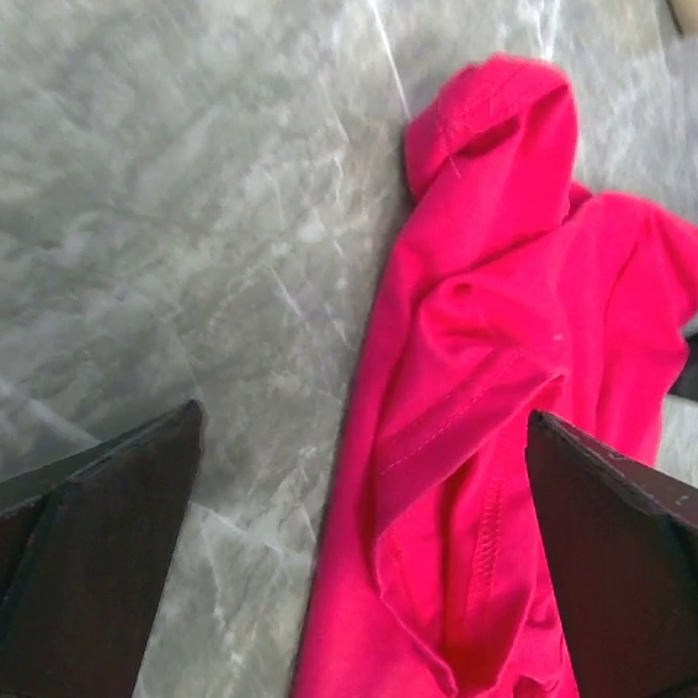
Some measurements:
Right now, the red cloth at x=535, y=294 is 9.0 cm from the gripper tips.
